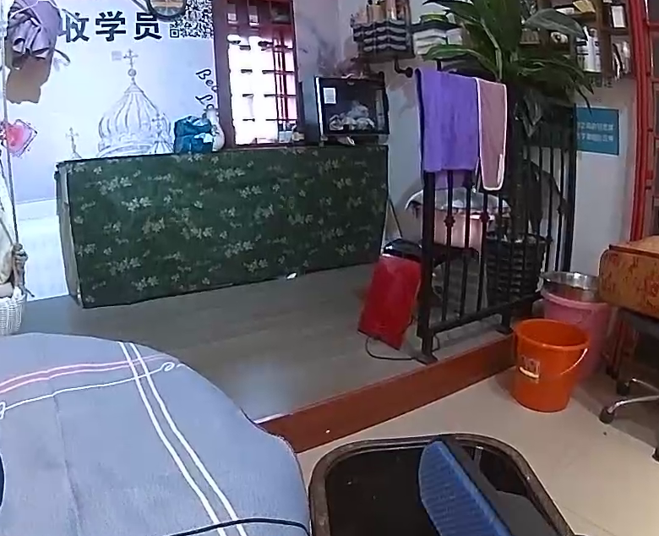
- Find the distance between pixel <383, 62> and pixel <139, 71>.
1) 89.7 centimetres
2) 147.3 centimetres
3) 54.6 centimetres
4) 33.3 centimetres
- 2)
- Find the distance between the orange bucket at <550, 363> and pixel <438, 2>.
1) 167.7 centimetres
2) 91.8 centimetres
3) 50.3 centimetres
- 1)
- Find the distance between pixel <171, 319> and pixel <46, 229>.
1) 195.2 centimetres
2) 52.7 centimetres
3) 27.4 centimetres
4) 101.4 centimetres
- 4)
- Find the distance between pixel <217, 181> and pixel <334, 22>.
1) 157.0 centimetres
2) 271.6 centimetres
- 1)
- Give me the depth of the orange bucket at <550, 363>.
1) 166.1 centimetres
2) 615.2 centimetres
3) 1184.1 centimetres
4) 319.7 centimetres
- 1)
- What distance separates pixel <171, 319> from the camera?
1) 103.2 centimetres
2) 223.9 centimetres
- 2)
